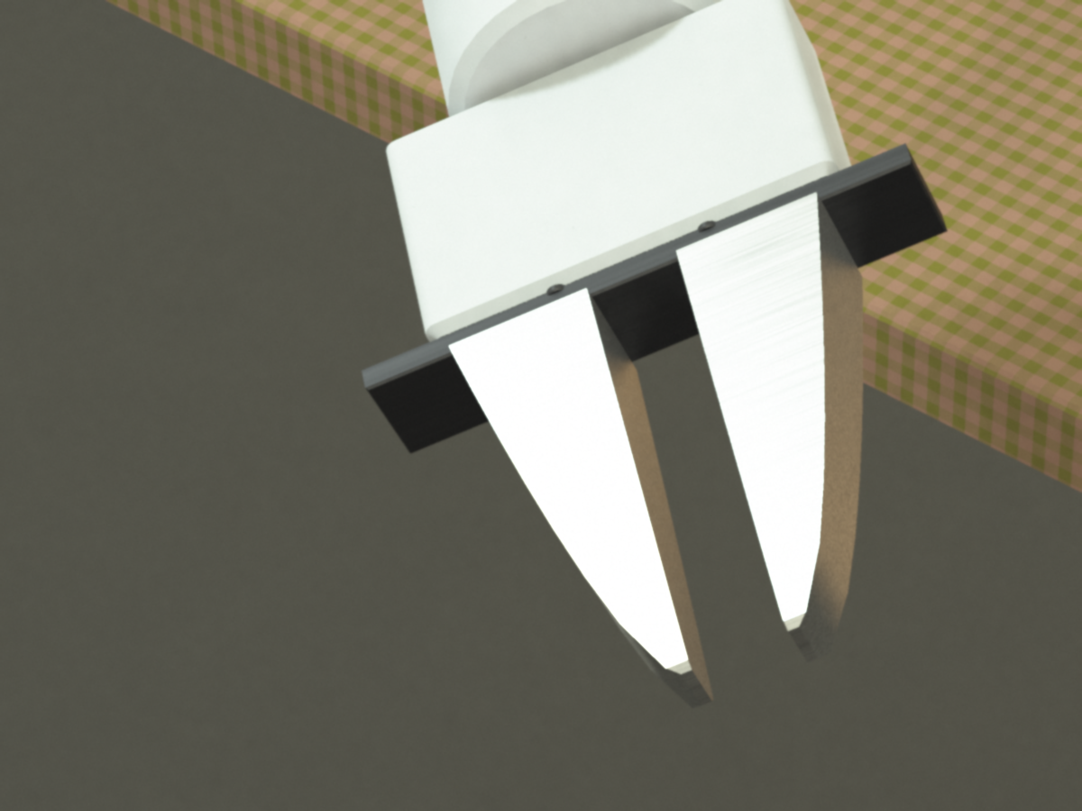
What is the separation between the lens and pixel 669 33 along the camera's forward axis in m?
1.006

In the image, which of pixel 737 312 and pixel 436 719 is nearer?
pixel 737 312

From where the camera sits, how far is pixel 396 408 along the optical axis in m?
0.985

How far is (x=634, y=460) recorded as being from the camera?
0.941 meters

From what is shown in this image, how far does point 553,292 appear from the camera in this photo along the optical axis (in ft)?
3.198

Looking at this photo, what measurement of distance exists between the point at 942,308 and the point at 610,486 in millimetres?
337

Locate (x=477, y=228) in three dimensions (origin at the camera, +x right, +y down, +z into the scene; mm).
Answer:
(-13, -37, 993)

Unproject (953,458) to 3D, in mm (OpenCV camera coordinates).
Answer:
(193, 25, 2222)

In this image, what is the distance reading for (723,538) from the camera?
218.7cm

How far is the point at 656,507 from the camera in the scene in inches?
37.19

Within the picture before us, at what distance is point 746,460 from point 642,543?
0.086 feet

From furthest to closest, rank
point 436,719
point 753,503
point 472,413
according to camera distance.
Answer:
point 436,719
point 472,413
point 753,503

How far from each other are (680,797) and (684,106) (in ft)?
3.631

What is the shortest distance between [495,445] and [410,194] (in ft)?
4.036

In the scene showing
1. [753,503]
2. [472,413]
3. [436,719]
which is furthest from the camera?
[436,719]

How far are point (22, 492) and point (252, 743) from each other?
198 millimetres

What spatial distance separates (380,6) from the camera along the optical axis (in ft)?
4.453

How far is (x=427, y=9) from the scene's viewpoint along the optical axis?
40.94 inches

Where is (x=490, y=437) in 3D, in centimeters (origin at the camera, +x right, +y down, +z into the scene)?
(-2.4, 1.5, 224.0)

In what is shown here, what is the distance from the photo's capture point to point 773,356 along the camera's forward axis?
94.1cm

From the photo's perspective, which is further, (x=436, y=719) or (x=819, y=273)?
(x=436, y=719)

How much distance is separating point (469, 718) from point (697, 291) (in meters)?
1.165
